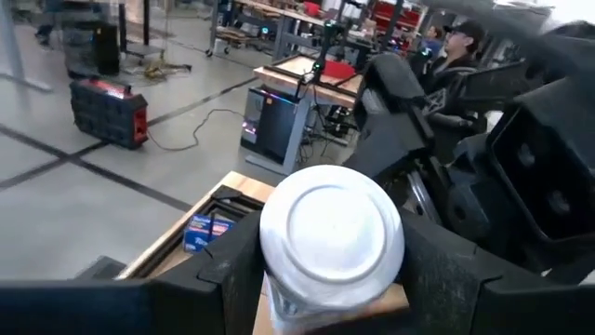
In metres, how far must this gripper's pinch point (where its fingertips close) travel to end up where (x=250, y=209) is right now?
0.67

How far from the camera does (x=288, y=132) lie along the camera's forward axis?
248.8 cm

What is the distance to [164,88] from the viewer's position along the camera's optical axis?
136.97 inches

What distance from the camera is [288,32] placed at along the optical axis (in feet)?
14.38

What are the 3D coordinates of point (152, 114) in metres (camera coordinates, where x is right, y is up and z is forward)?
(-1.406, 0.525, 2.859)

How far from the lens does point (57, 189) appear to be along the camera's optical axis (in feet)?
5.72

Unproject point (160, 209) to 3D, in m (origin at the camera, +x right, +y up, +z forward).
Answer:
(-0.846, -0.242, 1.825)

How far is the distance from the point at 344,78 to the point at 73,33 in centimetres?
270.9

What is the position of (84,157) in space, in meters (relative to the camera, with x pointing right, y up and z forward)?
(-1.488, 0.085, 2.061)

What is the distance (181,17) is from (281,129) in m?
4.51

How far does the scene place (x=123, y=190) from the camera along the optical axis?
6.196 ft

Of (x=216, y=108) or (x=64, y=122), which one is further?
(x=216, y=108)

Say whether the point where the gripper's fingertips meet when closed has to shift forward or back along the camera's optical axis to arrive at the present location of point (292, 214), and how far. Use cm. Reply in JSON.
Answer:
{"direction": "back", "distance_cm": 1.8}

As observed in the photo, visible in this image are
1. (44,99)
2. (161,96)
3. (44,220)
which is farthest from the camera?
(161,96)

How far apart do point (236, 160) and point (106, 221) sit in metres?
1.10

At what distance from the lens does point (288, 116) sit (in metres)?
2.44

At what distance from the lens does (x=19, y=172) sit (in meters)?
1.78

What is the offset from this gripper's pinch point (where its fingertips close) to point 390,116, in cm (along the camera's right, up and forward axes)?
(3.4, 4.5, 3.7)

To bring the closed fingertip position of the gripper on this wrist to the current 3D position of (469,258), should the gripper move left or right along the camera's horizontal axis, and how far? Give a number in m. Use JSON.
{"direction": "right", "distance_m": 0.028}

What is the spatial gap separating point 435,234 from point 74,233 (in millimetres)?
1882

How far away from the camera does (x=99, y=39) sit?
3.07 m

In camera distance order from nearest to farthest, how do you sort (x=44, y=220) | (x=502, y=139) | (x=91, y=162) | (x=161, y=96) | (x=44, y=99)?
(x=502, y=139), (x=44, y=220), (x=91, y=162), (x=44, y=99), (x=161, y=96)

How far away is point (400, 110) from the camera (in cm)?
14.9

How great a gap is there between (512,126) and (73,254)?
5.865ft

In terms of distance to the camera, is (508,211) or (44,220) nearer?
(508,211)

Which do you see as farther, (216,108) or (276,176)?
(216,108)

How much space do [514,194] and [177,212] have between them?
1.93m
